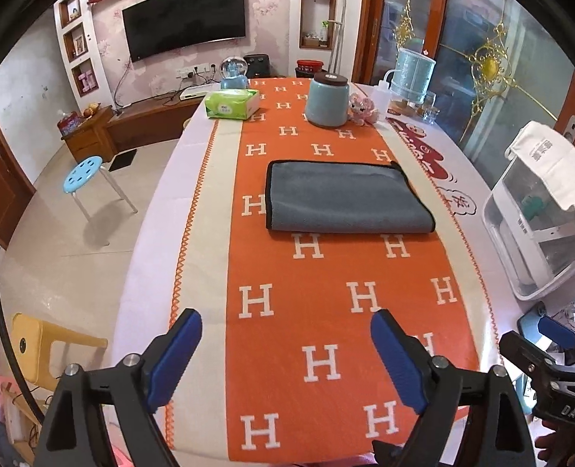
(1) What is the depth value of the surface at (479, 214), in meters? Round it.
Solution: It's 0.43 m away.
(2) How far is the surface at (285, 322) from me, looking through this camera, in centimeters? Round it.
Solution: Close to 29 cm.
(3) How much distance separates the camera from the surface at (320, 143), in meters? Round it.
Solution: 0.53 m or so.
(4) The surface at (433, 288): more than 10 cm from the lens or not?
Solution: Yes.
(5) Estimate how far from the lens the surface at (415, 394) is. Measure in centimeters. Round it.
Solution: 6 cm from the camera.
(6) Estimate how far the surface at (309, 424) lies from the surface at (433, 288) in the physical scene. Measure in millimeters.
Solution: Roughly 273 mm.
